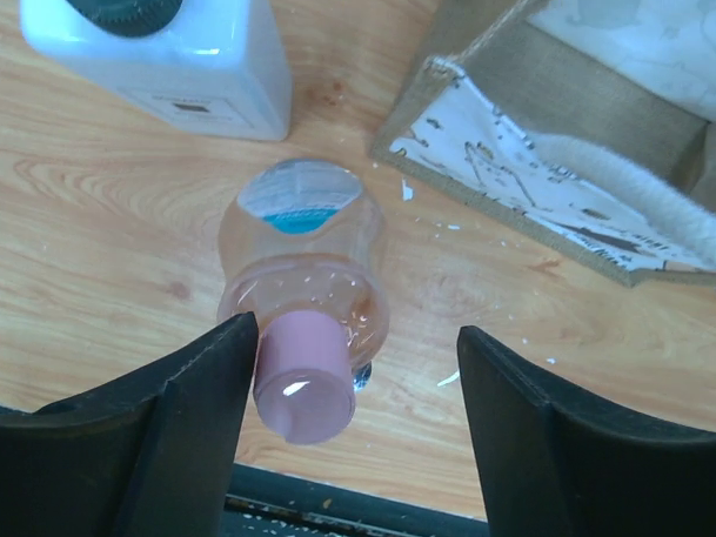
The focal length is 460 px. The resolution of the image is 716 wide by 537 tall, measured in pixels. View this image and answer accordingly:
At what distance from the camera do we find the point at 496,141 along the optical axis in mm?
180

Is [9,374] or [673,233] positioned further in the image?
[9,374]

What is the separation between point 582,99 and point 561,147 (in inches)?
7.95

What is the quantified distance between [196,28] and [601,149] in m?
0.13

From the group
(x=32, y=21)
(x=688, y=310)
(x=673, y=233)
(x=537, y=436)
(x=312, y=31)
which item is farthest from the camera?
(x=688, y=310)

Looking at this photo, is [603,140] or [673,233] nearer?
[673,233]

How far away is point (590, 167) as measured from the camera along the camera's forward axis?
14.2 centimetres

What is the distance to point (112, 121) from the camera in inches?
12.04

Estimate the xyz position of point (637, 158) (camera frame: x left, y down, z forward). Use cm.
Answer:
(-20.0, -7.9, 32.5)

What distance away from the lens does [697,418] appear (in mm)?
354

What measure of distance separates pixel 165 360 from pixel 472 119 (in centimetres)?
14.3

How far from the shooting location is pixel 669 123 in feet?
1.06

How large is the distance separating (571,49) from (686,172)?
0.11m

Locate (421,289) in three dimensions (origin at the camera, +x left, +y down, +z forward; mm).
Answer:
(-46, 15, 331)

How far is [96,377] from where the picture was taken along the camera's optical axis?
0.32 meters

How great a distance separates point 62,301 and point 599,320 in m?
0.39

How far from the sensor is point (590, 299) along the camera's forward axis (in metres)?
0.34

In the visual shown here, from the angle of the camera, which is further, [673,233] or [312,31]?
[312,31]

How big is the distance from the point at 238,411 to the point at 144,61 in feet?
0.39

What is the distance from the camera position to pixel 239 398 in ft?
0.43

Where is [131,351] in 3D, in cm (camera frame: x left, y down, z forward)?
(16.1, 5.9, 32.3)

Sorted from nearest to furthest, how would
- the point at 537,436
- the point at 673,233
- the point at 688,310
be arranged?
1. the point at 537,436
2. the point at 673,233
3. the point at 688,310

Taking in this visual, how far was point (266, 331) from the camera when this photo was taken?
147mm
